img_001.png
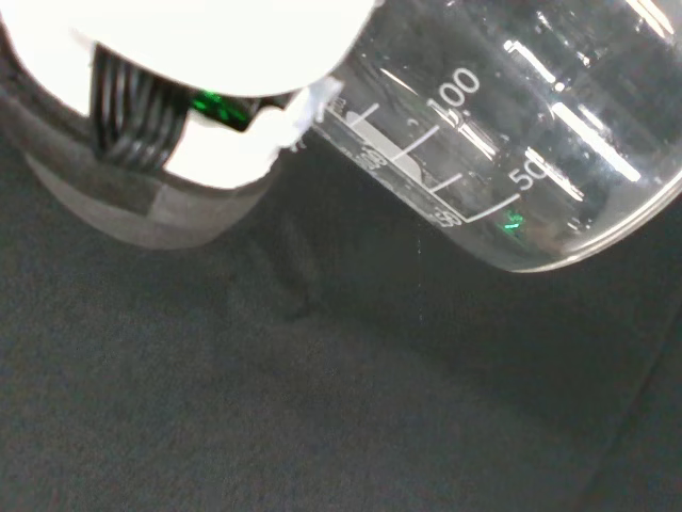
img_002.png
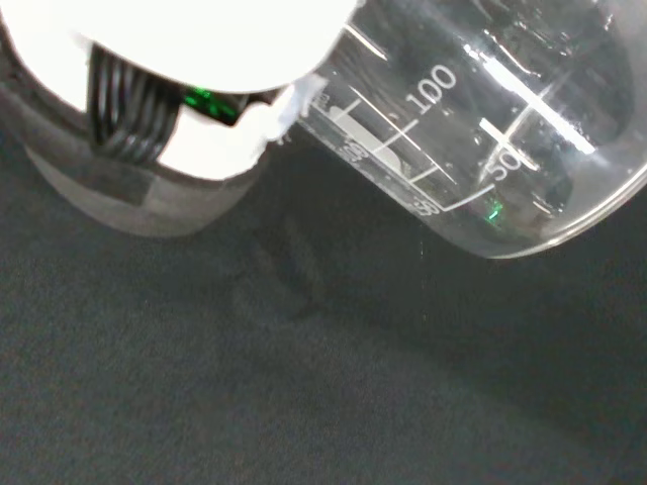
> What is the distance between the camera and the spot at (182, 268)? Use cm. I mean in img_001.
26.6
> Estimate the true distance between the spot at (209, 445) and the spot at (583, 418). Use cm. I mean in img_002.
18.9
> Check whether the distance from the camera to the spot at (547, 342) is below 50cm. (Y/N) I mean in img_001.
Y
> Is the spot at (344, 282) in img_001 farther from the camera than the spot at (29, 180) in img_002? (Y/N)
Y
